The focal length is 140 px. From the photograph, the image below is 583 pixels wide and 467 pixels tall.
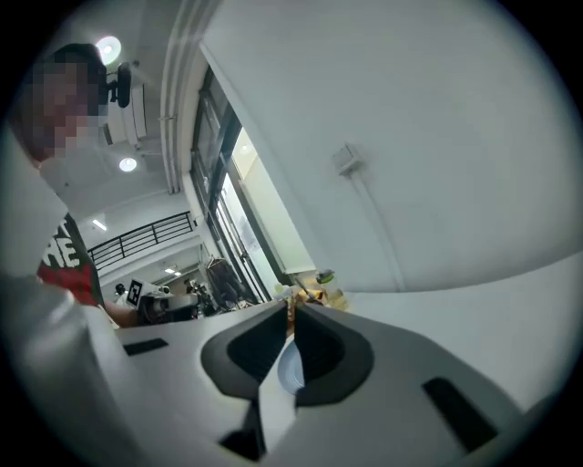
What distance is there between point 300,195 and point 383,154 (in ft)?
1.234

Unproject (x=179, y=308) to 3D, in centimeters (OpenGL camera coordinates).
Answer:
(-22.4, -14.9, -20.7)

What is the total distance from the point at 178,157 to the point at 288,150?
4458 millimetres

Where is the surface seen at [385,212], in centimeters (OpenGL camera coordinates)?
(30.6, 6.9, -39.7)

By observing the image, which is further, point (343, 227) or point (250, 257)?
point (250, 257)

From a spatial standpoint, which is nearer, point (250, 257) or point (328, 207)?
point (328, 207)

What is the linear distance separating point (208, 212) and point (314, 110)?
3.339 m

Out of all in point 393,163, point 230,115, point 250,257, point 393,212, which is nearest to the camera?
point 393,163

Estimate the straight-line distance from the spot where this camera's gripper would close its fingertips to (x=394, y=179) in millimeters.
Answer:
452

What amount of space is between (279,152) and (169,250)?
495.5 centimetres

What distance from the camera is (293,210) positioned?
0.656 m

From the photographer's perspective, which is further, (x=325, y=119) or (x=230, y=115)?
(x=230, y=115)

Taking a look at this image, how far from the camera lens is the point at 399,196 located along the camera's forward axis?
0.350 meters

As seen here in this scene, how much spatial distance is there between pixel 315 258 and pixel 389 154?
521mm

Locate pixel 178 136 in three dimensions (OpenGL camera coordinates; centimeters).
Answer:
(-288.8, 248.7, -243.5)

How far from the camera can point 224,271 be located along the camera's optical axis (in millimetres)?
2694

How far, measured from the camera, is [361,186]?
16.74 inches

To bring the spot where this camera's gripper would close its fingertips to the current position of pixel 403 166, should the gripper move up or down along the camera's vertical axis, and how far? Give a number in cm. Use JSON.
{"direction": "up", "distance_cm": 25.1}

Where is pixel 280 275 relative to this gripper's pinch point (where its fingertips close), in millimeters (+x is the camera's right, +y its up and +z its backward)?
(-139, -427, -1460)

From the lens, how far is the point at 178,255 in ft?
13.007

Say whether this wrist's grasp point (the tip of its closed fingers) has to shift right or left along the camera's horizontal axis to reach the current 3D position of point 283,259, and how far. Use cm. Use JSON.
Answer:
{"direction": "left", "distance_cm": 9.1}

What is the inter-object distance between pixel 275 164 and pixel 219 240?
124.36 inches

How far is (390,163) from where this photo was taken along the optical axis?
1.099 feet

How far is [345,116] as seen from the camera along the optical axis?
14.08 inches

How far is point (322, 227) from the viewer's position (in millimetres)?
597

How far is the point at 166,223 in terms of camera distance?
141.98 inches

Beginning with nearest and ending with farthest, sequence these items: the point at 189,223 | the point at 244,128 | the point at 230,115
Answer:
1. the point at 244,128
2. the point at 230,115
3. the point at 189,223
